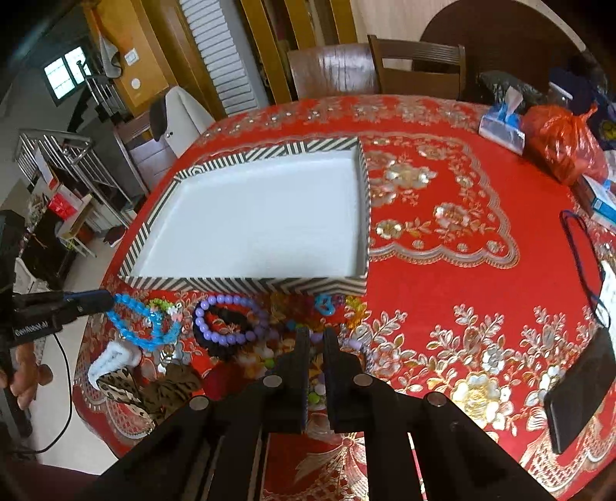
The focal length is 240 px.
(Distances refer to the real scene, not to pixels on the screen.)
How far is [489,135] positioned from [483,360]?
0.427 metres

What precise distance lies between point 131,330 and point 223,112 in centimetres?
116.6

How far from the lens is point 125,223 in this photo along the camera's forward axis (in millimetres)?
1753

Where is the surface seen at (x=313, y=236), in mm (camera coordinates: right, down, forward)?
(3, -41, 257)

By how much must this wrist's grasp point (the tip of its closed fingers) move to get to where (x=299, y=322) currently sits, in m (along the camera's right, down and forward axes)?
(-0.011, 0.007, 0.082)

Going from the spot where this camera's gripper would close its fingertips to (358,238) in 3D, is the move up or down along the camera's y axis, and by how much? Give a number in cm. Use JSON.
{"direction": "up", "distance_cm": 7.3}

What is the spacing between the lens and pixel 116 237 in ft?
5.809

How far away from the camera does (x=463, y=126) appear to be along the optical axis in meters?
0.346

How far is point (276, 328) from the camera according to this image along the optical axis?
21.3 cm

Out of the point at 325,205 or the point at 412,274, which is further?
the point at 325,205

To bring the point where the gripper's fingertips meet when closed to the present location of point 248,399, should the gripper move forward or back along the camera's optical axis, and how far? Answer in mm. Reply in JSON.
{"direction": "back", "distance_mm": 58}

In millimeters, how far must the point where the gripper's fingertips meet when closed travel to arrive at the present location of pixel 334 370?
40

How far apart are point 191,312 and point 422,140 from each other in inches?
17.14

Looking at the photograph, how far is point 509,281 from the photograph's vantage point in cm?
18.4

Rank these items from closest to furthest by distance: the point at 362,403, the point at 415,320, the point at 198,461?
the point at 198,461, the point at 362,403, the point at 415,320

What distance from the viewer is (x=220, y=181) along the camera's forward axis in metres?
0.361

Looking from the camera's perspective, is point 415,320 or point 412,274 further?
point 412,274

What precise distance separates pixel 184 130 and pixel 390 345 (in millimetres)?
1006

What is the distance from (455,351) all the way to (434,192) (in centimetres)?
19.7

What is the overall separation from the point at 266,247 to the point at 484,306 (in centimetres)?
23.8

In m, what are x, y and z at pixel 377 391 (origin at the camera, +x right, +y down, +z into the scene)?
(0.023, 0.041, 0.074)

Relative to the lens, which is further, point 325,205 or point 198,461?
point 325,205

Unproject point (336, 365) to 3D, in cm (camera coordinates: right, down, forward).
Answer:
(1.1, 3.8, 9.3)

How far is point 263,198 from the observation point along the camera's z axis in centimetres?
30.9

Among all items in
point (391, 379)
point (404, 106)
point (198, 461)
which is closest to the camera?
point (198, 461)

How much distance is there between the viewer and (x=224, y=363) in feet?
0.669

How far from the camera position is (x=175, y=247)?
11.87 inches
